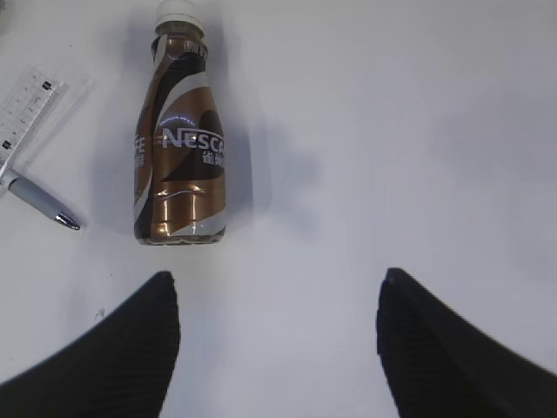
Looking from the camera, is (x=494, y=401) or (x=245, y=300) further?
(x=245, y=300)

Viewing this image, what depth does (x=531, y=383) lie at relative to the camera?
0.07 meters

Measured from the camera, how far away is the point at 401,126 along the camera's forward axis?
0.32 meters

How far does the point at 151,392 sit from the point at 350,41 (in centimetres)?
29.3

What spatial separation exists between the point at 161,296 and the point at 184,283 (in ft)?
0.70

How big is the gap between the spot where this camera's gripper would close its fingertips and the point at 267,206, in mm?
194

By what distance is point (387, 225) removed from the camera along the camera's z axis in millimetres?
317

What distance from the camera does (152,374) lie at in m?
0.10

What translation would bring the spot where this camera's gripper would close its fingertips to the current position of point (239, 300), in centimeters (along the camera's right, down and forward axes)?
(-2.8, 5.3, 18.7)

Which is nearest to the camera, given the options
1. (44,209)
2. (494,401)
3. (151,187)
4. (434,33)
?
(494,401)

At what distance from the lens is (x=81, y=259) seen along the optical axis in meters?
0.31

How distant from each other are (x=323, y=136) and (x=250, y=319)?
0.473 ft

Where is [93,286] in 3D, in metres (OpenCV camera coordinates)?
(-0.132, 0.066, 0.304)

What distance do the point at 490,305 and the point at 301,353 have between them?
14.3 centimetres

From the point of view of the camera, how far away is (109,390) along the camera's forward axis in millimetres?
75

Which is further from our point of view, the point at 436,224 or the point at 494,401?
the point at 436,224

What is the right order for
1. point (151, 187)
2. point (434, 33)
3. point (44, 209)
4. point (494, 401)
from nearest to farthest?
1. point (494, 401)
2. point (151, 187)
3. point (44, 209)
4. point (434, 33)

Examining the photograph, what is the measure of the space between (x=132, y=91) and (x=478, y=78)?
261 mm

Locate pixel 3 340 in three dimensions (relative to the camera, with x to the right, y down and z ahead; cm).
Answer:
(-19.2, 10.3, 29.9)

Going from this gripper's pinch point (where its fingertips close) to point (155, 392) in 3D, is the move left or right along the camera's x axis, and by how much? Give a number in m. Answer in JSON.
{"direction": "left", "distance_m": 0.028}

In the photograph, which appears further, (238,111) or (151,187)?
(238,111)

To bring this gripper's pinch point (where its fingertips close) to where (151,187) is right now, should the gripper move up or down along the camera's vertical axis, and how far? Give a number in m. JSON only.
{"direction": "up", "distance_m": 0.028}

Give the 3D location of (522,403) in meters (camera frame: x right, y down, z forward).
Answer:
(0.034, 0.030, 0.061)

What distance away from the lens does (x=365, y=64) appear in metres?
0.33

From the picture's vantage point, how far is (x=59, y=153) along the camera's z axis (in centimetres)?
31.2

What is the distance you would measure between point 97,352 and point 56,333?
0.26 m

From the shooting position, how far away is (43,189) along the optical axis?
12.14 inches
